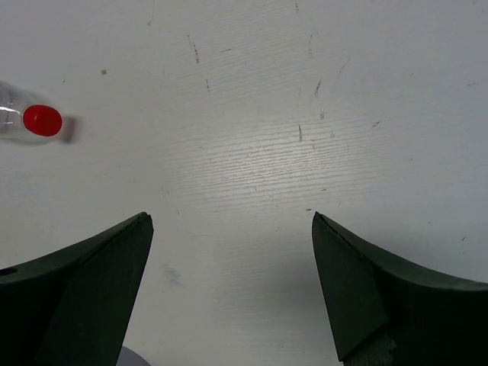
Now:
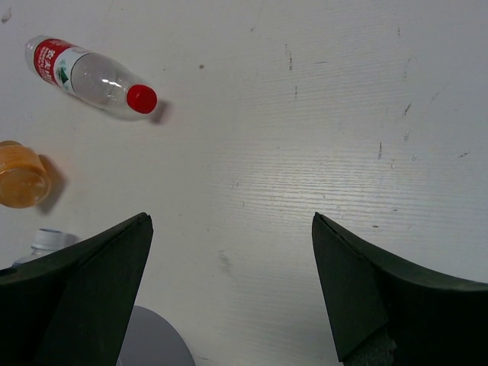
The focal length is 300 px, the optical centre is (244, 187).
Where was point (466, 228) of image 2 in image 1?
[389, 194]
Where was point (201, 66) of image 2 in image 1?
[104, 72]
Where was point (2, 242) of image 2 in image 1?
out of view
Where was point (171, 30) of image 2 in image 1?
[62, 35]
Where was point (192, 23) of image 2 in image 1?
[83, 24]
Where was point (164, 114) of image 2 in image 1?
[75, 131]
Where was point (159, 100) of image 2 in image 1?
[65, 117]
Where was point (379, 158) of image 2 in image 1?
[300, 140]
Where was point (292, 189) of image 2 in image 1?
[223, 187]
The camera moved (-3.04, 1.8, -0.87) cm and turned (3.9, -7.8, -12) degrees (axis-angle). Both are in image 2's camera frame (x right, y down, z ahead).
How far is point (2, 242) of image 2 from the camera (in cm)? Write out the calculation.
Match in image 1: out of view, so can't triangulate
Depth ≈ 45.0 cm
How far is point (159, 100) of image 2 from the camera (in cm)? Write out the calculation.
Match in image 1: (65, 117)
Lens distortion: small
Without the rotation = (65, 117) rotated by (-3.9, 7.8, 12) degrees = (133, 113)
Parallax in x = 133 - 159 = -26 px
Pixels from centre = 133 - 244 = -111 px
Depth = (focal length · move right - pixels from centre · move ahead) / parallax = (300 · (-3.04) - (-111) · (-0.87)) / (-26) = (-912 - 96.57) / (-26) = -1008.57 / (-26) = 38.8 cm
